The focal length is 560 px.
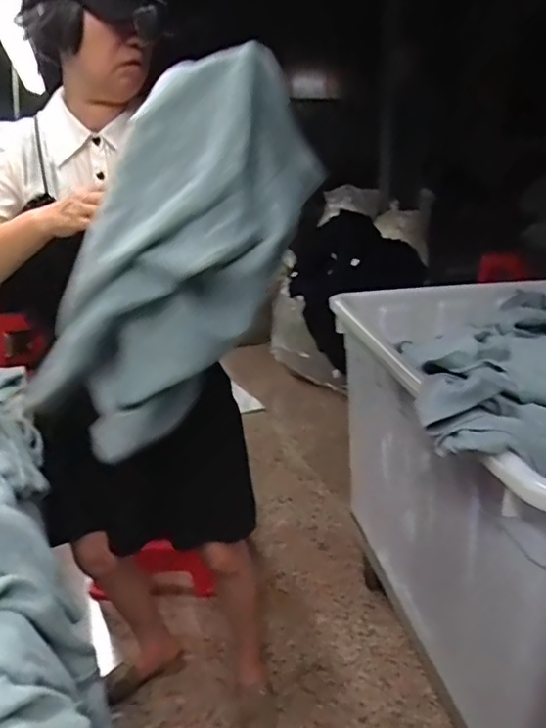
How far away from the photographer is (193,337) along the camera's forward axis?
0.721m

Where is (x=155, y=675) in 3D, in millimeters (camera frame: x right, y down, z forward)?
(-277, 732, 1319)

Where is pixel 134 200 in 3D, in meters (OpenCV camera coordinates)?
(-0.150, -0.178, 0.608)

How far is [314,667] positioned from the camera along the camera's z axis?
4.602ft

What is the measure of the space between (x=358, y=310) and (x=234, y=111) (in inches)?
38.24

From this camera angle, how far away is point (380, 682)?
1355 millimetres

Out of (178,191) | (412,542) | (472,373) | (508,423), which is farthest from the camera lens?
(412,542)

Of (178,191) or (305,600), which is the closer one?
(178,191)

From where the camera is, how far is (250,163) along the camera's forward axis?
63.7 cm

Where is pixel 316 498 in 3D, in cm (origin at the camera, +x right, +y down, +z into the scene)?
(15.8, 48.7, 203.4)

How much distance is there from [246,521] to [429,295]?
746 mm

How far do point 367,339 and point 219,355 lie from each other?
53.6 centimetres

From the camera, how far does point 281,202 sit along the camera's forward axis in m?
0.669

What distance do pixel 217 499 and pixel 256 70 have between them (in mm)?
772

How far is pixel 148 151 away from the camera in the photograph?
598 millimetres

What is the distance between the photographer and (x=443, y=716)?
126.4cm

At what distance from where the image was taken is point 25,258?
0.821 m

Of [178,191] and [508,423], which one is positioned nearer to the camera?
[178,191]

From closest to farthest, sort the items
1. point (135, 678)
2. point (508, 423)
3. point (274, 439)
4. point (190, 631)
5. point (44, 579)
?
1. point (44, 579)
2. point (508, 423)
3. point (135, 678)
4. point (190, 631)
5. point (274, 439)

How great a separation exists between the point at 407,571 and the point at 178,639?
700mm

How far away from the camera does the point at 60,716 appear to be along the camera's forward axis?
1.778ft

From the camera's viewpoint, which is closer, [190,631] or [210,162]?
[210,162]

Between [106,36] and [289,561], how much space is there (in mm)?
1457
